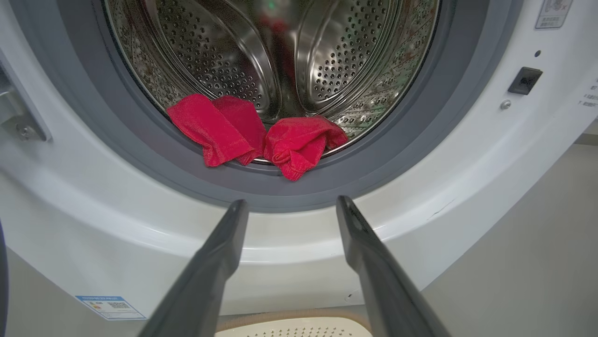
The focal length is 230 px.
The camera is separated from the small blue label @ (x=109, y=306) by 32.8 centimeters.
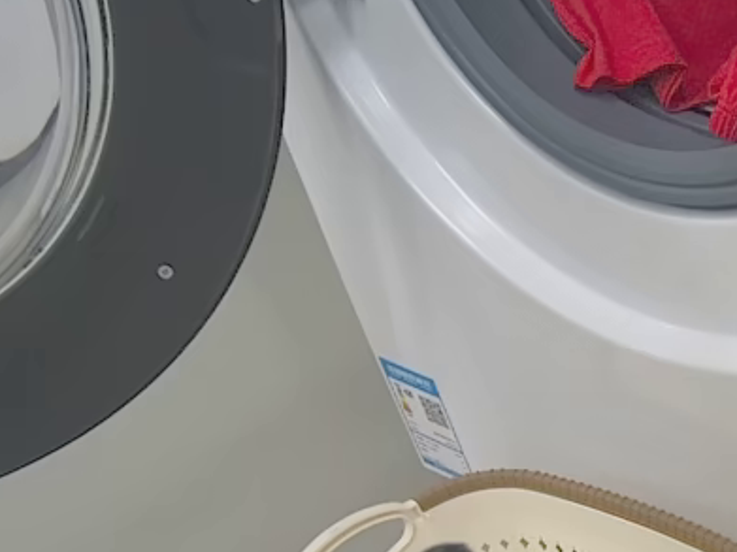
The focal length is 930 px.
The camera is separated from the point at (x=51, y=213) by 49.0 centimeters.
